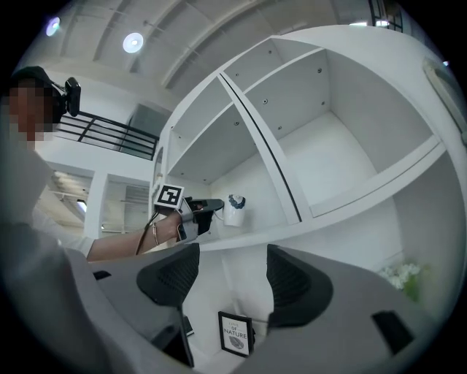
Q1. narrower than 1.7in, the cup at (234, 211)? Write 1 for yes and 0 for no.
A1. 0

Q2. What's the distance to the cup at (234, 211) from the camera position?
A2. 0.323m

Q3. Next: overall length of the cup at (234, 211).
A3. 0.095m

